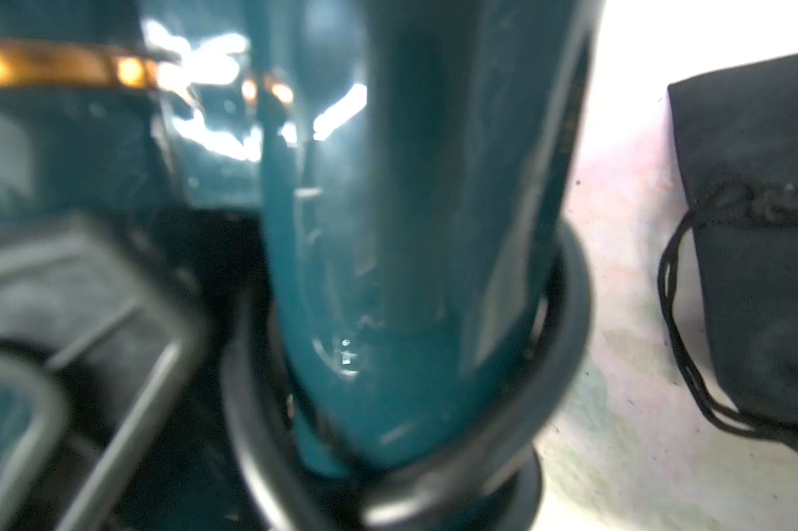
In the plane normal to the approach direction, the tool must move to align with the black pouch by 5.3in to the right and 2.1in up.
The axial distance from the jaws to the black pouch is 2.4in.
